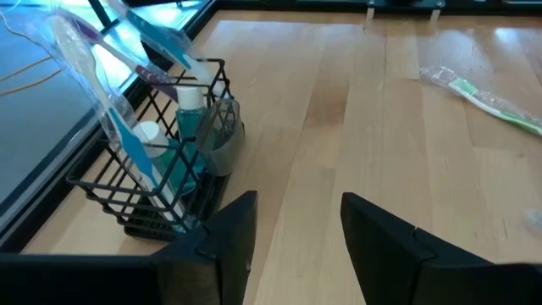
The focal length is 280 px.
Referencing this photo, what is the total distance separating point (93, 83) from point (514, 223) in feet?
1.141

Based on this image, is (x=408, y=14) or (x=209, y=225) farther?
(x=408, y=14)

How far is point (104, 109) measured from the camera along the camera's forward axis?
17.2cm

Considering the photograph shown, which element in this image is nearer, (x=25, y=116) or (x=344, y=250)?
(x=344, y=250)

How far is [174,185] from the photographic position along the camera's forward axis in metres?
0.233

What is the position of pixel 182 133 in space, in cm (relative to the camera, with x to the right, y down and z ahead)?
(-8.9, -2.1, 26.9)

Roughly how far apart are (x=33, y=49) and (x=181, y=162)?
10.161ft

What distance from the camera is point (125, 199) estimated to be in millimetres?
295

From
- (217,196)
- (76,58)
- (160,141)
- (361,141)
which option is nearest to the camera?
(76,58)

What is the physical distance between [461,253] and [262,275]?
7.79 inches

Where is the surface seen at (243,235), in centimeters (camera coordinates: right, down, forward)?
(-0.9, 2.3, 7.9)

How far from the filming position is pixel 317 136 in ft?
1.071

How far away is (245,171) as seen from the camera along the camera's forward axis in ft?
0.999

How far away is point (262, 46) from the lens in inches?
18.37

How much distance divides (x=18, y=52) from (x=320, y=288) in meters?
3.274

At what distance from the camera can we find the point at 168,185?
0.207m

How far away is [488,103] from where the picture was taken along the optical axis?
32.7 cm
